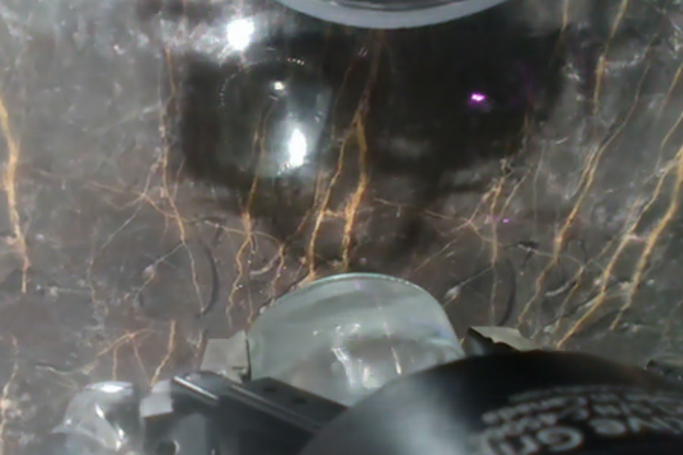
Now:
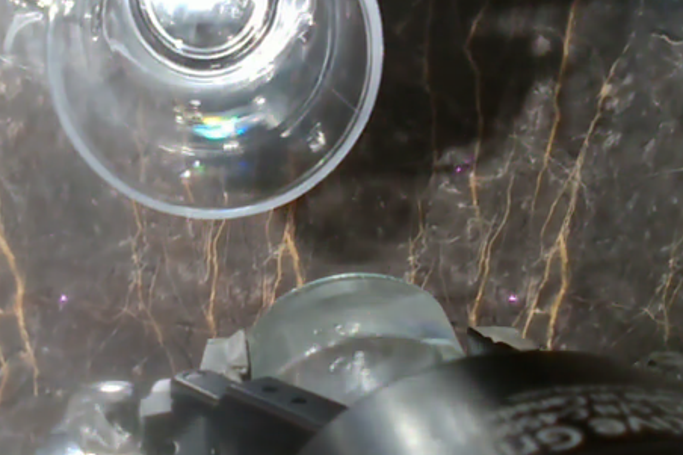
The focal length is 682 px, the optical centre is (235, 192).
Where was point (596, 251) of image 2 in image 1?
out of view
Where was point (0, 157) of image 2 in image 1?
out of view
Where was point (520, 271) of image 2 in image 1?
[630, 188]
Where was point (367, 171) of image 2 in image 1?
[475, 41]
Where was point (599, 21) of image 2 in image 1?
out of view
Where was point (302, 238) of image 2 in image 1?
[377, 123]
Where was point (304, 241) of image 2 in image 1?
[378, 127]
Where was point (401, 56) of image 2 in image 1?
out of view
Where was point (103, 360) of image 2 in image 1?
[110, 256]
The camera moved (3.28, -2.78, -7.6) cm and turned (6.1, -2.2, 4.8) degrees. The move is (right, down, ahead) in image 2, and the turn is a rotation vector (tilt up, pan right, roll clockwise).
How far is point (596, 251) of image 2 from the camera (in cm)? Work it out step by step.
Same point in image 1: out of view, so can't triangulate
Estimated depth ~ 37.3 cm
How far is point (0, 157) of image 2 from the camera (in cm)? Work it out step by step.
Same point in image 1: out of view, so can't triangulate
Estimated depth ~ 32.7 cm
